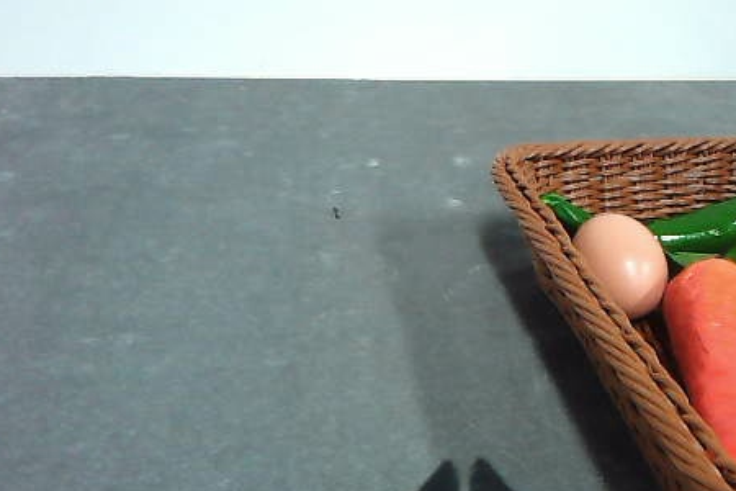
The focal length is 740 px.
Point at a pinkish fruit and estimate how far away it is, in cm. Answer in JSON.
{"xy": [620, 262], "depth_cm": 34.4}
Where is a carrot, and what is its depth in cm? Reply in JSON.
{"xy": [718, 359], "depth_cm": 29.0}
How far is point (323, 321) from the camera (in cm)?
37.1
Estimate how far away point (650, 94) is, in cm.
72.4
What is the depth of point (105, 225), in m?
0.442
